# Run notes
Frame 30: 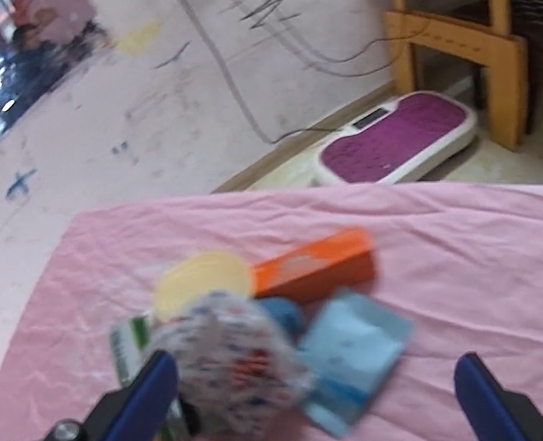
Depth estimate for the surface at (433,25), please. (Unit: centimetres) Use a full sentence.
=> The scene depth at the surface at (433,25) is 115.3 centimeters.
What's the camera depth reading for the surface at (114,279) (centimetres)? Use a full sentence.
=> The camera sees the surface at (114,279) at a depth of 30.3 centimeters.
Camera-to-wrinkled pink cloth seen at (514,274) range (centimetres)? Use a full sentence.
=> In camera coordinates, the wrinkled pink cloth seen at (514,274) has a depth of 17.2 centimeters.
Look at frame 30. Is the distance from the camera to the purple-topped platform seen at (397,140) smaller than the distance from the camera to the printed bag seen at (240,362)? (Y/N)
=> N.
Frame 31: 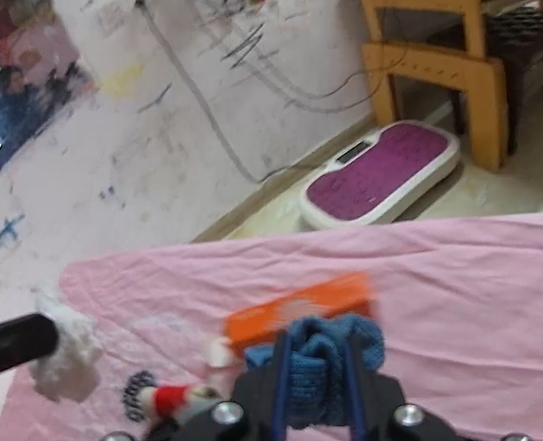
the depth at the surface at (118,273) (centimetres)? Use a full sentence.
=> The z-distance from the camera to the surface at (118,273) is 34.3 centimeters.
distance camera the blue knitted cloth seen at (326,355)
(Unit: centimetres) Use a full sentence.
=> From the lens, the blue knitted cloth seen at (326,355) is about 10.7 centimeters away.
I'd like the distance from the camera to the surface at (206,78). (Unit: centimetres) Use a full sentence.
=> From the viewpoint of this photo, the surface at (206,78) is 121.3 centimeters away.
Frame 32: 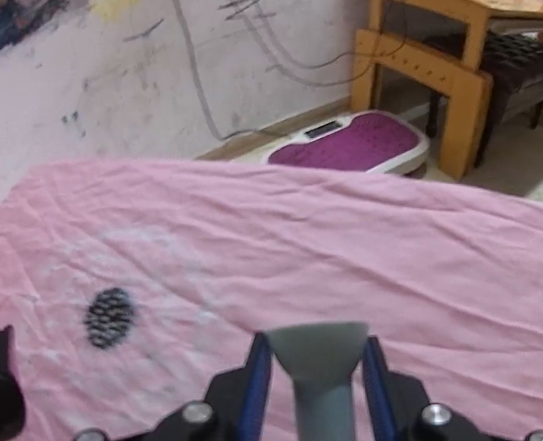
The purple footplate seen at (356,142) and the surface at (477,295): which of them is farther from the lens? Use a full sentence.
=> Of the purple footplate seen at (356,142) and the surface at (477,295), the more distant from the viewpoint is the purple footplate seen at (356,142).
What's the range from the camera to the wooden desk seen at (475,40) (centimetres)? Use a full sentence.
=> The distance from the camera to the wooden desk seen at (475,40) is 96.6 centimeters.
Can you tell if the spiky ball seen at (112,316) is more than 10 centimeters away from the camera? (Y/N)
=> Y.
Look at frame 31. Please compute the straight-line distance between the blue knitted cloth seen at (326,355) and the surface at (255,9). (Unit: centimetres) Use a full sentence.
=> A string stretched from the blue knitted cloth seen at (326,355) to the surface at (255,9) would measure 134.6 centimeters.
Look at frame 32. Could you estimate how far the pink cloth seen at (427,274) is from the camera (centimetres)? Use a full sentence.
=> The distance from the camera to the pink cloth seen at (427,274) comes out to 18.8 centimeters.
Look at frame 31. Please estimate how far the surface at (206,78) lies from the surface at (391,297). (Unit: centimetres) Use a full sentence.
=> The surface at (206,78) and the surface at (391,297) sit about 118.9 centimeters from each other.
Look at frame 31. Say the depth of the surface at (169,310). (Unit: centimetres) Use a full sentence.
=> The estimated depth of the surface at (169,310) from the camera is 27.7 centimeters.
